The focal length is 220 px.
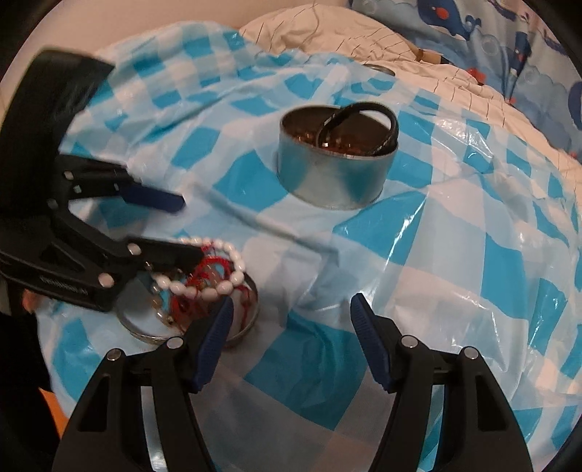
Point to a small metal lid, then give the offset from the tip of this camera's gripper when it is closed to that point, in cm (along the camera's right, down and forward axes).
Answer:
[377,68], offset (23.9, -52.9, 32.0)

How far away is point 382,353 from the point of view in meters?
0.072

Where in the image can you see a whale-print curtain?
[508, 36]

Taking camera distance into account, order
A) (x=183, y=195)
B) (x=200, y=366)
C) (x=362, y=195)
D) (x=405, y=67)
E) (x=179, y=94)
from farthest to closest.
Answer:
(x=405, y=67), (x=179, y=94), (x=183, y=195), (x=362, y=195), (x=200, y=366)

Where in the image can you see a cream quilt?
(346, 32)

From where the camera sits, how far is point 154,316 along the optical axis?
0.115 m

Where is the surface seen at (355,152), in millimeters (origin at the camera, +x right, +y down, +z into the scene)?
(60, -85, 191)

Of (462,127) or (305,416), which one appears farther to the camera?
(462,127)

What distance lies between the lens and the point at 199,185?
0.186 meters

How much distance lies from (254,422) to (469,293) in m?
0.141

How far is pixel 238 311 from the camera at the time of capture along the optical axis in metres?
0.126

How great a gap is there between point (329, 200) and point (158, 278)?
0.132 m

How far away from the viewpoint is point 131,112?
0.817ft

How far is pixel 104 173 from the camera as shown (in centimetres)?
12.2

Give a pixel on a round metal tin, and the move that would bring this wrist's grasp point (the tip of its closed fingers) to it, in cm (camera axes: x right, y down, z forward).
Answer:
[335,162], offset (2.7, -8.9, 0.7)

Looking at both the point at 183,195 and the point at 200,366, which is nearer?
the point at 200,366

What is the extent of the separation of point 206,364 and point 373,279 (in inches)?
4.14

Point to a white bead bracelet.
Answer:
(218, 287)

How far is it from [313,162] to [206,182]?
9.8 cm

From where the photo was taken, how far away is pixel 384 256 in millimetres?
133

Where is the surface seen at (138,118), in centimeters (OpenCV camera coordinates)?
(-22.1, -18.1, 22.9)

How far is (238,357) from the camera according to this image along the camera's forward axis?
10.5cm
